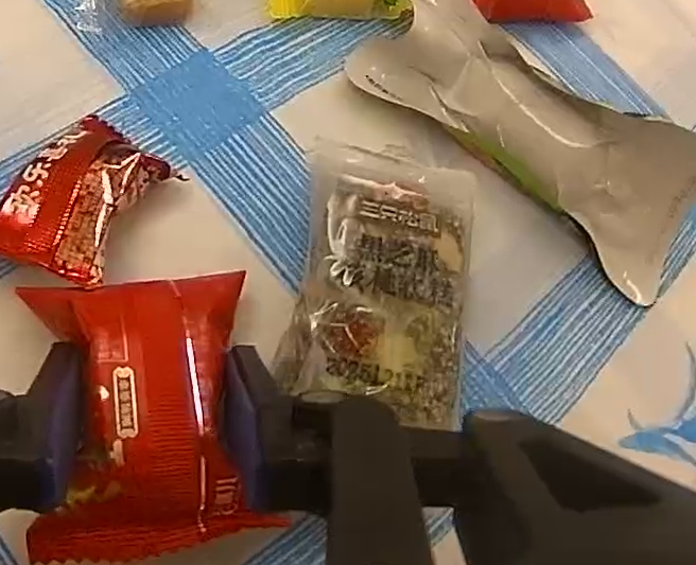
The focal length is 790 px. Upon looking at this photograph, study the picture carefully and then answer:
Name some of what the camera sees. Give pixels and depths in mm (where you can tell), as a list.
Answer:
- silver foil pouch (539, 125): 212 mm
- red snack packet (152, 401): 140 mm
- clear sesame-snack pack (385, 295)
- small red wrapper (72, 210): 171 mm

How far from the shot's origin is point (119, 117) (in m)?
0.198

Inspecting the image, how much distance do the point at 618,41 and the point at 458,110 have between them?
92 millimetres

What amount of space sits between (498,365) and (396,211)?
0.049 meters

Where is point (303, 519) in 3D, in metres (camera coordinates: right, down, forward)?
(-0.008, 0.053, 0.172)

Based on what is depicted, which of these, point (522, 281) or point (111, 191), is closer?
point (111, 191)

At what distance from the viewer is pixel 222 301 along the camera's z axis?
0.157 meters

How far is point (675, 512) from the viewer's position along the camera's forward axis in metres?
0.076

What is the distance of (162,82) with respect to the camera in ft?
0.676

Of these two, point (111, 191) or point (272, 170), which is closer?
point (111, 191)

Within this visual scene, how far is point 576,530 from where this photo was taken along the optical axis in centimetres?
7.5

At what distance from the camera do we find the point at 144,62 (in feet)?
0.679

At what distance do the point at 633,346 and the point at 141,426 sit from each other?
0.466ft

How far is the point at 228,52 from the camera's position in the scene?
0.709 feet

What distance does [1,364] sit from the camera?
16.5 centimetres

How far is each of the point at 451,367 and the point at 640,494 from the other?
0.092 metres

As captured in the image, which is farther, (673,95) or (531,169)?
(673,95)

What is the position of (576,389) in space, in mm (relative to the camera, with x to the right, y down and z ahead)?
(62, 29, 205)
